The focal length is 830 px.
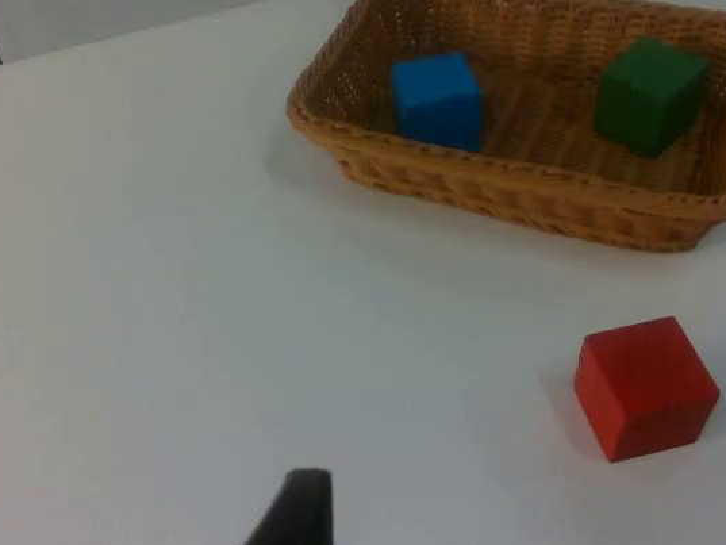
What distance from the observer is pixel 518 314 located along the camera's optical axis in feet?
1.630

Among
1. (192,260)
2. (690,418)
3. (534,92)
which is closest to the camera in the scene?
(690,418)

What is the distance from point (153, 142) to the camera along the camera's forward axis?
628 mm

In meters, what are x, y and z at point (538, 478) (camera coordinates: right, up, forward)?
(0.090, -0.106, 0.426)

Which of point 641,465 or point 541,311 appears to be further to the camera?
point 541,311

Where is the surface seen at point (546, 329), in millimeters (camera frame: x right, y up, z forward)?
(108, -33, 488)

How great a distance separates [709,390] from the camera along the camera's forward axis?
1.308ft

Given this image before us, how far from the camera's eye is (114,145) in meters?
0.629

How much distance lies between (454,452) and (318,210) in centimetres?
20.5

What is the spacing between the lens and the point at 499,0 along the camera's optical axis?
2.013 ft

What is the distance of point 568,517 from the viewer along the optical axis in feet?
1.349

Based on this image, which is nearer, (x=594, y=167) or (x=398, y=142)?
(x=398, y=142)

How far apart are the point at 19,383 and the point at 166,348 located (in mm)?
87

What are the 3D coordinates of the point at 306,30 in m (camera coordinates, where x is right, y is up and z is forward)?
(-0.048, 0.205, 0.712)

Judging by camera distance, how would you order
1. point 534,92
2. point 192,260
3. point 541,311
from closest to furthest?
point 541,311 → point 192,260 → point 534,92

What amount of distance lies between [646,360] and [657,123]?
190 mm

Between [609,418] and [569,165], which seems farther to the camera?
[569,165]

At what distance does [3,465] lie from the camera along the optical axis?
0.451 m

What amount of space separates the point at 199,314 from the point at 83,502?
0.132 m

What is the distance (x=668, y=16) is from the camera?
57.5cm

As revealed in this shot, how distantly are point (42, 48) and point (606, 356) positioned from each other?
541mm

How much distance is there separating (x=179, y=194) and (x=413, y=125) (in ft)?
0.568

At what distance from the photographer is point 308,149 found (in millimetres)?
611
